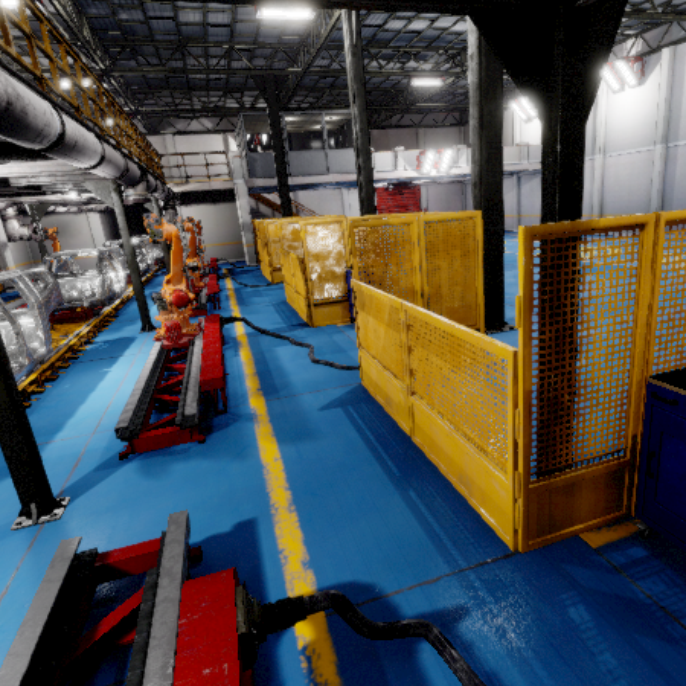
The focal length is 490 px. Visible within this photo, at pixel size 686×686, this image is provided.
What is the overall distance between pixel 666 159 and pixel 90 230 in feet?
93.8

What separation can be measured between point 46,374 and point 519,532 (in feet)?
28.3

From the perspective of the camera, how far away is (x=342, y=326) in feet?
34.9

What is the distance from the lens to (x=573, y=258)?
3.00 m

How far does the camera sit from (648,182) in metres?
22.2

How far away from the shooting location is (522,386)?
298 centimetres

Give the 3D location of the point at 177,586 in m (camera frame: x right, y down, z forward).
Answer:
(-0.96, 1.44, 2.95)

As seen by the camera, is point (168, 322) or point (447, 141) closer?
point (168, 322)

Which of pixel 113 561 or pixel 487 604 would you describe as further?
pixel 113 561

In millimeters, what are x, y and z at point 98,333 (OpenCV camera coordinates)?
(-5867, -214, 12621)

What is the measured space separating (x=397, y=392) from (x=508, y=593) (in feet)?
9.13

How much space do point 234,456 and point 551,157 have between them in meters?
4.15

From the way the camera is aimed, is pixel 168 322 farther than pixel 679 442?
Yes

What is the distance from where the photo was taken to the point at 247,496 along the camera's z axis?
178 inches

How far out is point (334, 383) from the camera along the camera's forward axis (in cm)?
720

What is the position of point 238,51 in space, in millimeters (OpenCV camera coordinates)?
(-4078, -11795, 20775)

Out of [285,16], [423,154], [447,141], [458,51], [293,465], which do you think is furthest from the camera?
[447,141]

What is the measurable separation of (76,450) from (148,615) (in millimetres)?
3676

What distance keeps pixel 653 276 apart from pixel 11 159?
822 cm

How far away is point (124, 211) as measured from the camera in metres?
11.5

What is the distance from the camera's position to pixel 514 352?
295 cm

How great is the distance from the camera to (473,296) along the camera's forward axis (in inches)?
284

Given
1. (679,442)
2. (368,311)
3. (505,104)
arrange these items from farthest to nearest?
(505,104)
(368,311)
(679,442)
